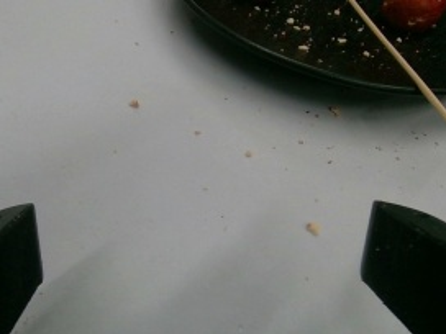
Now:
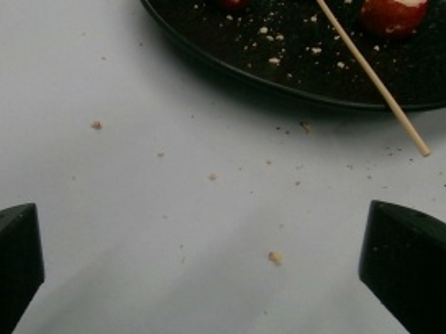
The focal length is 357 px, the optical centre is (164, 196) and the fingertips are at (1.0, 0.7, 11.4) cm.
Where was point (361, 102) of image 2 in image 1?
[391, 84]
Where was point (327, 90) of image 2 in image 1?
[357, 73]
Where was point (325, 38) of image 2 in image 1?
[349, 30]
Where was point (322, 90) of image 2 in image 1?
[352, 73]
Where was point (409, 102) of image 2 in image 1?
[436, 86]
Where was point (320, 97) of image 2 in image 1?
[351, 79]
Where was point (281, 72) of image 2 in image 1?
[311, 58]
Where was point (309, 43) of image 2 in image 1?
[334, 34]
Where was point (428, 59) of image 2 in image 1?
out of view
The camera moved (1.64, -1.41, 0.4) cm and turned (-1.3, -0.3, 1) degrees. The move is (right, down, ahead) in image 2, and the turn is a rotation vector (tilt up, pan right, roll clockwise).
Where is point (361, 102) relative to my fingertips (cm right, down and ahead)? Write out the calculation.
Match in image 1: (391, 84)
Lens distortion: small
Corrected for the turn = (391, 84) rotated by (1.3, 0.3, -1) degrees = (393, 71)
Parallax in x = 393 - 361 = 32 px
Pixels from centre = 393 - 164 = 229 px
Depth = (focal length * move right - pixels from centre * move ahead) / parallax = (357 * 1.64 - 229 * 0.4) / 32 = (585.48 - 91.6) / 32 = 493.88 / 32 = 15.4 cm
Right of the camera = (x - centre x) * depth / focal length = (361 - 164) * 15.4 / 357 = 8.5 cm
Down from the camera = (y - centre y) * depth / focal length = (102 - 196) * 15.4 / 357 = -4.1 cm
Offset = (right, down, depth) - fingertips = (8.5, -4.1, 15.4) - (1.0, 0.7, 11.4) = (7.5, -4.8, 4.0) cm
Between the fingers? no
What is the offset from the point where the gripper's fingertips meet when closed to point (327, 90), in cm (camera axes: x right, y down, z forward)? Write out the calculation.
Match in image 1: (357, 73)
Lens distortion: small
Corrected for the turn = (357, 73) rotated by (1.3, 0.3, -1) degrees = (359, 60)
Parallax in x = 359 - 327 = 32 px
Pixels from centre = 359 - 164 = 195 px
Depth = (focal length * move right - pixels from centre * move ahead) / parallax = (357 * 1.64 - 195 * 0.4) / 32 = (585.48 - 78) / 32 = 507.48 / 32 = 15.9 cm
Right of the camera = (x - centre x) * depth / focal length = (327 - 164) * 15.9 / 357 = 7.3 cm
Down from the camera = (y - centre y) * depth / focal length = (90 - 196) * 15.9 / 357 = -4.7 cm
Offset = (right, down, depth) - fingertips = (7.3, -4.7, 15.9) - (1.0, 0.7, 11.4) = (6.3, -5.4, 4.5) cm
Between the fingers? no
